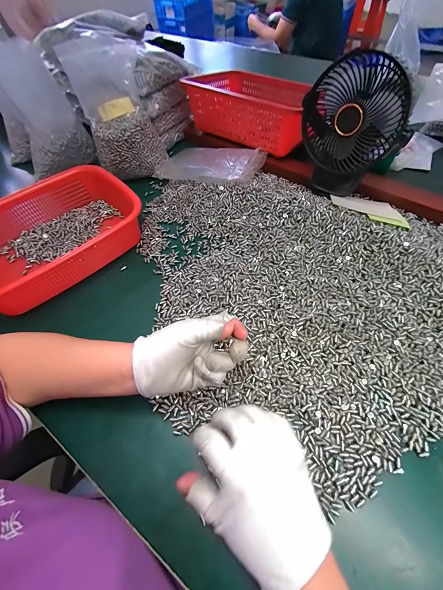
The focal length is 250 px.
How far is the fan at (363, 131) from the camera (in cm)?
41.4
